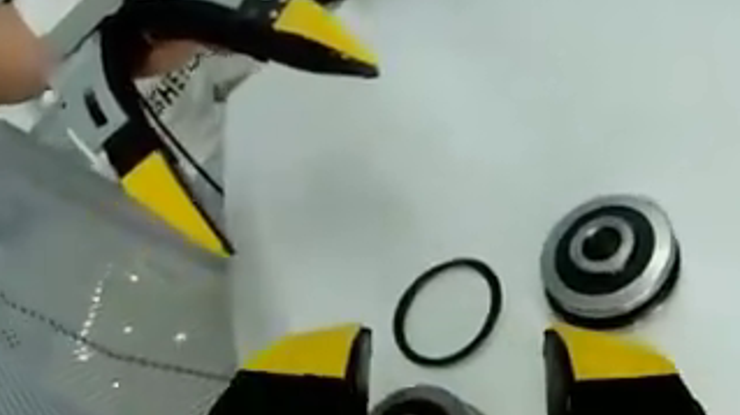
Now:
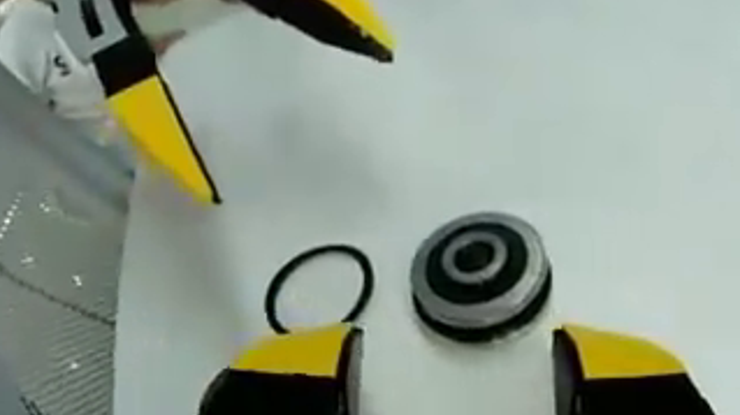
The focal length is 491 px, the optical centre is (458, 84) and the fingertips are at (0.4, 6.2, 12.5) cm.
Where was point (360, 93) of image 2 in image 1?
[408, 110]
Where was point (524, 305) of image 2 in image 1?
[659, 284]
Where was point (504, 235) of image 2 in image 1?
[628, 216]
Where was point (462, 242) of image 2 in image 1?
[588, 231]
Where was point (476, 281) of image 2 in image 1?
[608, 269]
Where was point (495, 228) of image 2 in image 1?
[617, 211]
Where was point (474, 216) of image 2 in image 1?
[592, 203]
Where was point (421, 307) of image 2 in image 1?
[556, 304]
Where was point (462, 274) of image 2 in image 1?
[594, 264]
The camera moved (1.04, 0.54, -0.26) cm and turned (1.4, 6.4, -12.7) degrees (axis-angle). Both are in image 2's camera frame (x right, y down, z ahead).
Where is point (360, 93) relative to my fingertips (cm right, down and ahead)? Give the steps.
In image 1: (408, 110)
Lens distortion: too large to triangulate
Depth by eye ≈ 28.2 cm
Right of the camera = (x - centre x) · depth / focal length = (360 - 458) · 28.2 / 491 = -5.6 cm
Down from the camera = (y - centre y) · depth / focal length = (93 - 84) · 28.2 / 491 = 0.5 cm
From the fingertips = (right, down, depth) - fingertips = (-5.6, 0.5, 28.2) - (0.4, 6.2, 12.5) = (-6.0, -5.7, 15.7) cm
Would closing now pinch that exact spot? no
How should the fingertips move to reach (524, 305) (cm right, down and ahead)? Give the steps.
In image 1: (659, 284)
Lens distortion: too large to triangulate
Depth by eye ≈ 12.6 cm
Right of the camera ≈ 1.8 cm
Down from the camera ≈ 6.1 cm
From the fingertips = (right, down, depth) - fingertips = (1.8, 6.1, 12.6) - (0.4, 6.2, 12.5) = (1.4, -0.1, 0.1) cm
Would closing now pinch that exact spot? yes
